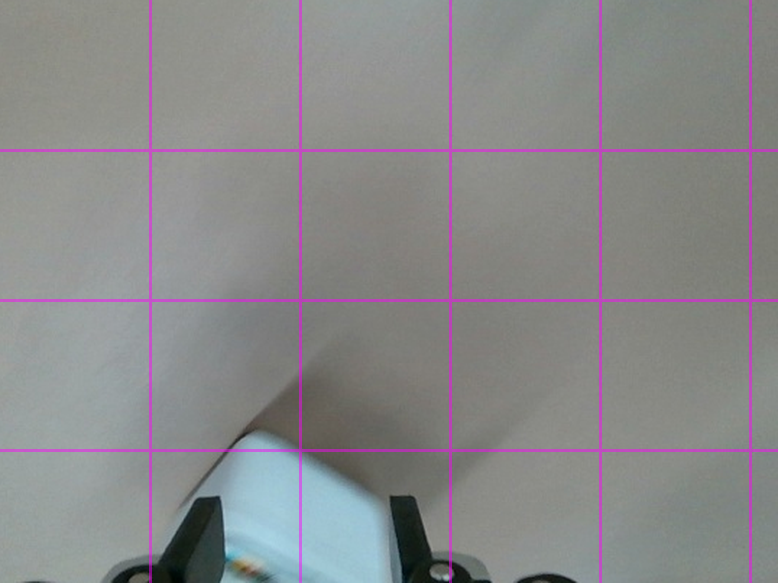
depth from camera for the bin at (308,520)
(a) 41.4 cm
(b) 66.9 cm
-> a
